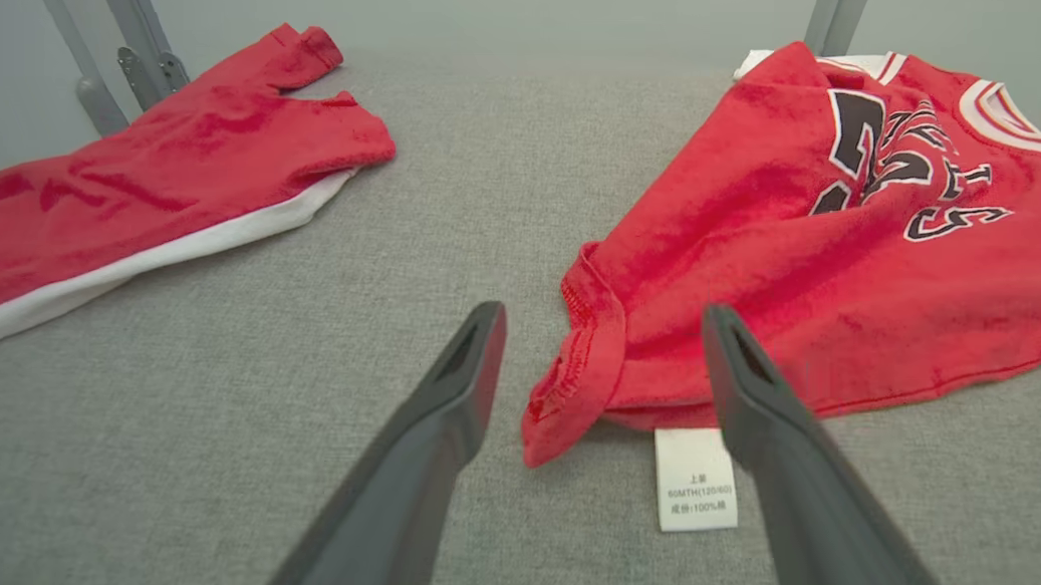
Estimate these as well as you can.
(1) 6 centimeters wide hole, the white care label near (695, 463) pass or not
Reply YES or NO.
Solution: YES
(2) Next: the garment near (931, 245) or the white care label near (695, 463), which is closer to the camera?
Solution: The white care label.
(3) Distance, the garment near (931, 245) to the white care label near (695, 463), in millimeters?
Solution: It's about 177 millimeters.
